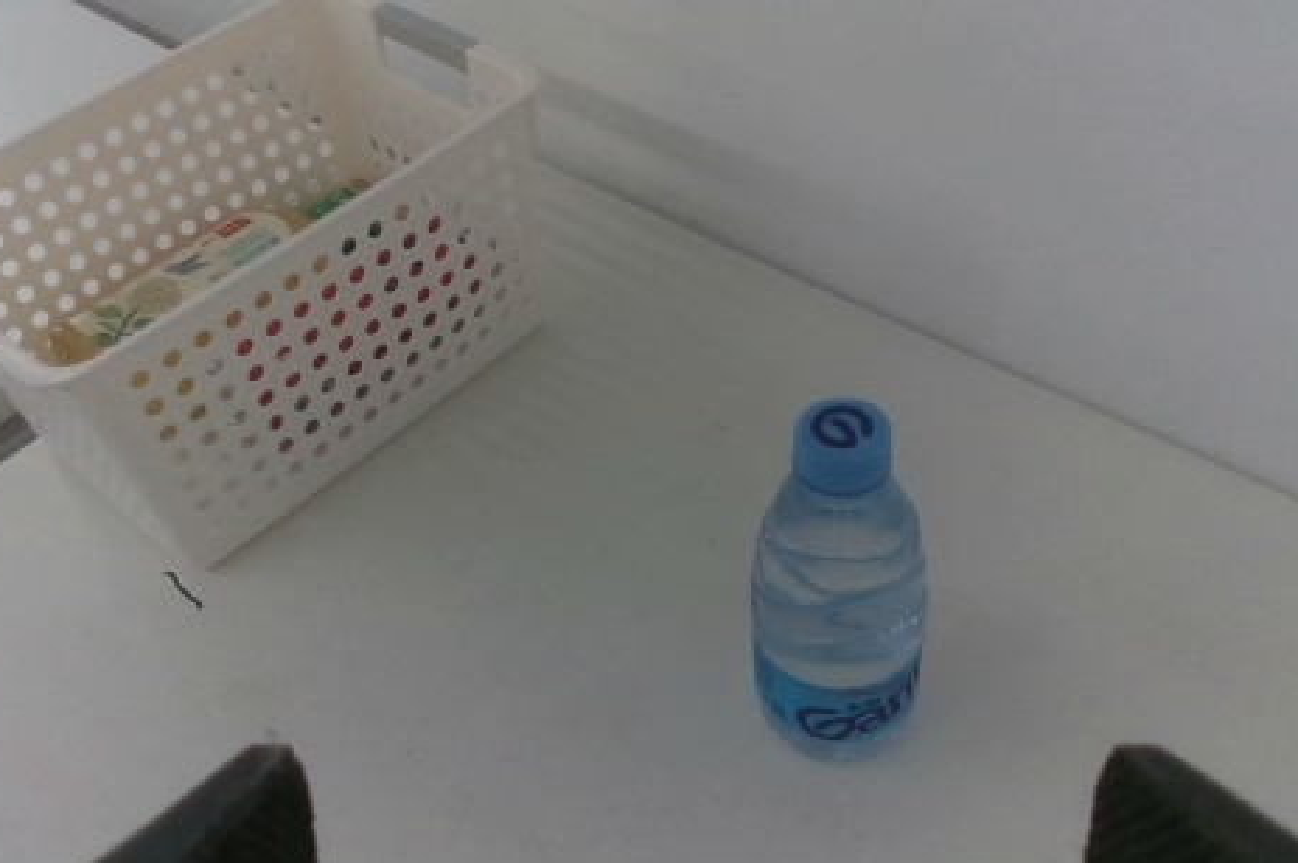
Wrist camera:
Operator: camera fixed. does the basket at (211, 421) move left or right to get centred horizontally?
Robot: right
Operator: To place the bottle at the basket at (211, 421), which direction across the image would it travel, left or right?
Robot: left
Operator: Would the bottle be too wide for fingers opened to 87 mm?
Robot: No.
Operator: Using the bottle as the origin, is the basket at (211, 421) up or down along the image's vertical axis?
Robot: up
